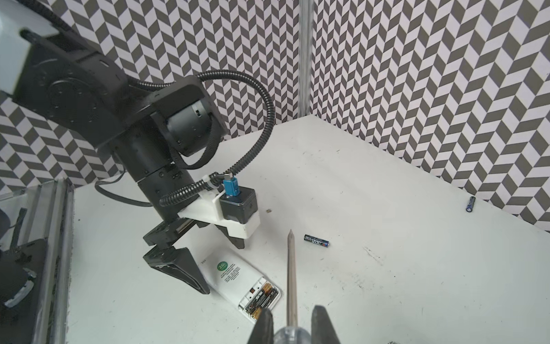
- camera-to-spot at (x=170, y=186) distance: 10.8 inches.
- straight-line distance the spot at (x=254, y=29) to the spot at (x=387, y=312): 28.1 inches.
- farther object (the spot at (x=101, y=272) | the spot at (x=143, y=182)): The spot at (x=101, y=272).
- the spot at (x=329, y=40) vs the spot at (x=440, y=82) depth delta: 8.9 inches.
- which nearer the spot at (x=254, y=29) or the spot at (x=387, y=312): The spot at (x=387, y=312).
- the spot at (x=143, y=182) to the spot at (x=101, y=272) straight line: 7.8 inches.
- range the spot at (x=329, y=40) to the spot at (x=440, y=82): 13.5 inches.
